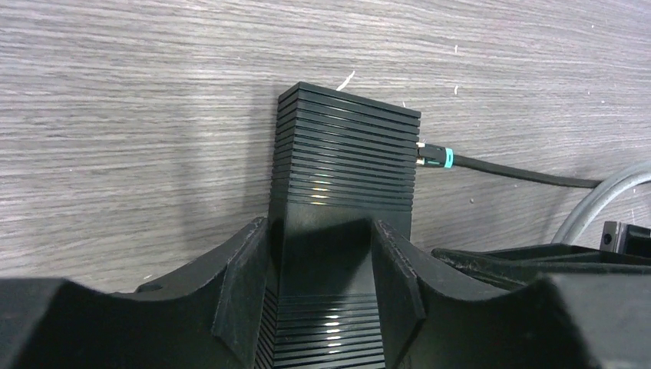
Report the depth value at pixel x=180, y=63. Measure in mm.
I'd estimate 143 mm.

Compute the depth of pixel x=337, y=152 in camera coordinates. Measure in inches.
5.6 in.

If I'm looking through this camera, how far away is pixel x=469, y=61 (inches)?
Maybe 8.6 in.

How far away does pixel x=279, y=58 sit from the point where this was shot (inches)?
About 6.4 in from the camera.

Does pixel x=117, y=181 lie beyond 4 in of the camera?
Yes

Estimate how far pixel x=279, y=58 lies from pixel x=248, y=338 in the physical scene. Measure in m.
That's roughly 0.125 m.

